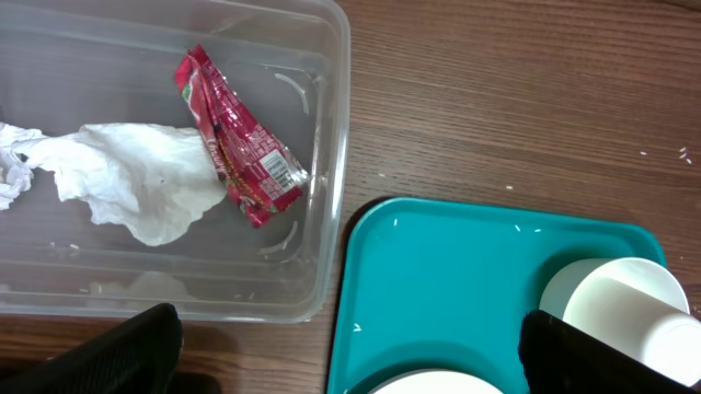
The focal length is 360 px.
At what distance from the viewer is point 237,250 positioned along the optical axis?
29.6 cm

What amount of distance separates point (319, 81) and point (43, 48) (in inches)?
8.31

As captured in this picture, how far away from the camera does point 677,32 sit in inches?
13.32

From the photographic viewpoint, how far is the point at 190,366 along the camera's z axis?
0.980 ft

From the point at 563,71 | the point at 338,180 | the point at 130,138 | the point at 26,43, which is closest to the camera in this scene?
the point at 338,180

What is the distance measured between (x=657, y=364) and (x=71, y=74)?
485 millimetres

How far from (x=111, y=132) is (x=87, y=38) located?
9.2cm

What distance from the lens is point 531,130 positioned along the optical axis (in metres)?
0.326

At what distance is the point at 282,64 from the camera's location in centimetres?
29.1

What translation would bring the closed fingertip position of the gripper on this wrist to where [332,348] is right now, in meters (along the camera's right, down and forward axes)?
(-0.016, 0.099, 0.218)

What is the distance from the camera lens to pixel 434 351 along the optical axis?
12.66 inches

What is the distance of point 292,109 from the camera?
0.971 feet

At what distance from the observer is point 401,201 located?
300mm

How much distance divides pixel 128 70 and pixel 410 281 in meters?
0.289

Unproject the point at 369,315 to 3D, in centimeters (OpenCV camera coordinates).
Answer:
(1.6, 10.3, 31.2)

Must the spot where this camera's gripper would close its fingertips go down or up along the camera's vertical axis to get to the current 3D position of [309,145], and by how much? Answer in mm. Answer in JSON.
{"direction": "up", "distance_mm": 78}

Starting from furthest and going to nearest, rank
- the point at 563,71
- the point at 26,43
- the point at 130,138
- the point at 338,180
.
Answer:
the point at 563,71, the point at 26,43, the point at 130,138, the point at 338,180

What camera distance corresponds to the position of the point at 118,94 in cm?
27.8

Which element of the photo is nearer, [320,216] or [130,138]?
[130,138]

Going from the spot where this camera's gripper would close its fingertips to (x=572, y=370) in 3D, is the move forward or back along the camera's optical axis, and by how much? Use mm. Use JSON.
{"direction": "back", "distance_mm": 21}

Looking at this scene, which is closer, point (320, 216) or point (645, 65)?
point (320, 216)

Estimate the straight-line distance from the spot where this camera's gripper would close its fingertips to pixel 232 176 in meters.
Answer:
0.200

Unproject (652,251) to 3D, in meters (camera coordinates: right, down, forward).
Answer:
(0.281, 0.050, 0.329)

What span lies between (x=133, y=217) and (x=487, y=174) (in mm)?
295

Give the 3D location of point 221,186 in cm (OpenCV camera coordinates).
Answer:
(-10.1, -0.9, 27.5)

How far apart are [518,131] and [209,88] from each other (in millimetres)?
266

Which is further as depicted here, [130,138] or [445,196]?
[445,196]
